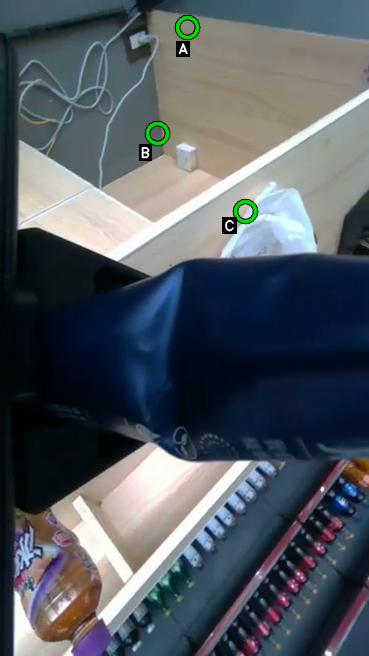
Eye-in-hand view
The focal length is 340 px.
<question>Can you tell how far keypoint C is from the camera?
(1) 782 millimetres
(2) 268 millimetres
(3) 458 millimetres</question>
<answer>(3) 458 millimetres</answer>
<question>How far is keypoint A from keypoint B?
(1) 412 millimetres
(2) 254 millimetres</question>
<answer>(1) 412 millimetres</answer>
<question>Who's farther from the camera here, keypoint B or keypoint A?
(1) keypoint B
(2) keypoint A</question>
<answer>(1) keypoint B</answer>
